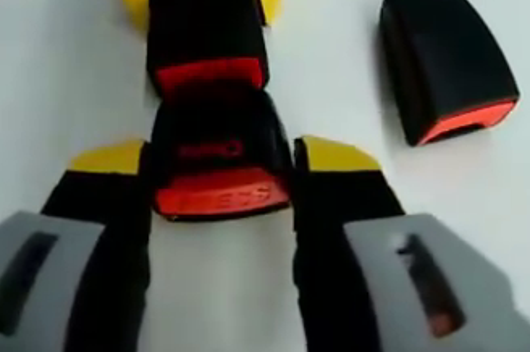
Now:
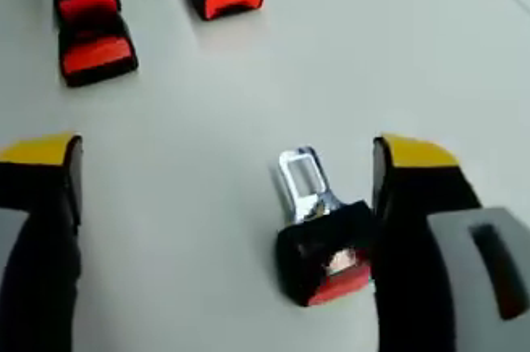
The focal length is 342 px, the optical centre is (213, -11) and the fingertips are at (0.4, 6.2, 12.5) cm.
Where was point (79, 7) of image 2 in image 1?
[193, 77]
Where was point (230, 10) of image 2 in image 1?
[458, 131]
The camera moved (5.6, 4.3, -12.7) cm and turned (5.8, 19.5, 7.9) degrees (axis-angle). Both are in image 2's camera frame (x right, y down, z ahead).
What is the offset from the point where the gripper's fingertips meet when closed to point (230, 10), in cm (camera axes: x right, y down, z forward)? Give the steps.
Match in image 1: (458, 131)
Lens distortion: too large to triangulate
Depth by eye ~ 25.6 cm
Right of the camera = (x - centre x) * depth / focal length = (230 - 213) * 25.6 / 342 = 1.3 cm
Down from the camera = (y - centre y) * depth / focal length = (10 - (-11)) * 25.6 / 342 = 1.6 cm
From the fingertips = (right, down, depth) - fingertips = (1.3, 1.6, 25.6) - (0.4, 6.2, 12.5) = (0.9, -4.6, 13.1) cm
Between the fingers? no
